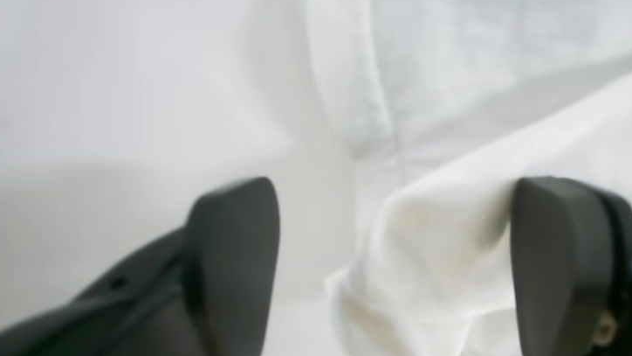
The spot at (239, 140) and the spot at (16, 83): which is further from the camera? spot at (16, 83)
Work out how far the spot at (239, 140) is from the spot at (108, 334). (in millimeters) 129
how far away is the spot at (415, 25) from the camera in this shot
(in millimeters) 151
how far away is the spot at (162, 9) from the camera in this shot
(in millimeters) 196
